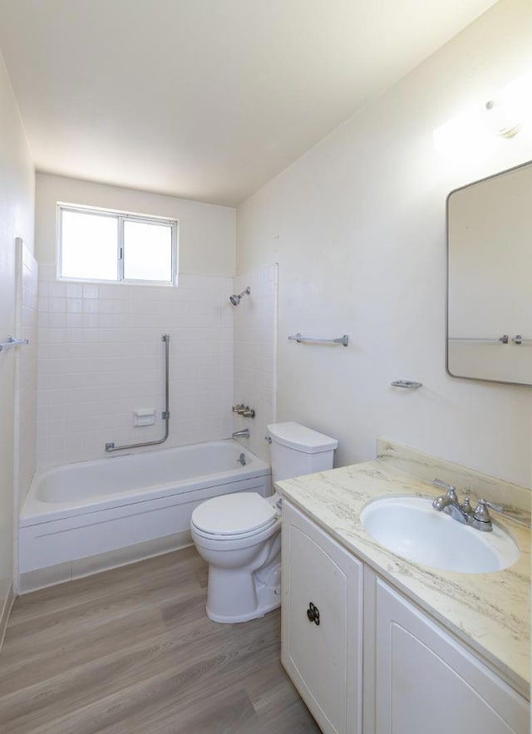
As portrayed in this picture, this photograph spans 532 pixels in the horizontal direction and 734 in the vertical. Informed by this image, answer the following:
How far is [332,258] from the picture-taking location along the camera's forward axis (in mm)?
1934

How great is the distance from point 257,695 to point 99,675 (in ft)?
2.20

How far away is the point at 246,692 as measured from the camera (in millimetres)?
1376

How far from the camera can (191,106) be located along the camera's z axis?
172cm

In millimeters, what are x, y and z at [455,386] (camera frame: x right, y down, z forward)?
(716, 72, 1314)

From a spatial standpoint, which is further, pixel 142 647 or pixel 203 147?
pixel 203 147

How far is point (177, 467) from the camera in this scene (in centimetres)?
298

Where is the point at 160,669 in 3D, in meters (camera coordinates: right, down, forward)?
(-0.45, 1.29, 1.48)

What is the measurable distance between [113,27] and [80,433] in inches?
95.1

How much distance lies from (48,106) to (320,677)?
2.73m

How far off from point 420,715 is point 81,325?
2814 millimetres

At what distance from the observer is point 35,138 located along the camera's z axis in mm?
2035

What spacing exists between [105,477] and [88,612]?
1038mm

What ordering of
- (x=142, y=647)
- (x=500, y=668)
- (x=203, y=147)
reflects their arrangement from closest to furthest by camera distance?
(x=500, y=668) < (x=142, y=647) < (x=203, y=147)

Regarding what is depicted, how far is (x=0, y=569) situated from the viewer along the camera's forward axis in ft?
5.22

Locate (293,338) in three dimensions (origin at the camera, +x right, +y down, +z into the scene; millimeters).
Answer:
(178, -186, 2281)

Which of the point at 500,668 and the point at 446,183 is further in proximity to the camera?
the point at 446,183

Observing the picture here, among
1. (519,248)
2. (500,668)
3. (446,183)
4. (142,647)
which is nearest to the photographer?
(500,668)

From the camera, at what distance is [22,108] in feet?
5.80

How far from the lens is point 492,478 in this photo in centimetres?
119

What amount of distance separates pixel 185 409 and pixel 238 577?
1615mm

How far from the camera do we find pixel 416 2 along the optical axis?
1168 mm

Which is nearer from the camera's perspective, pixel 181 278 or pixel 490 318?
pixel 490 318
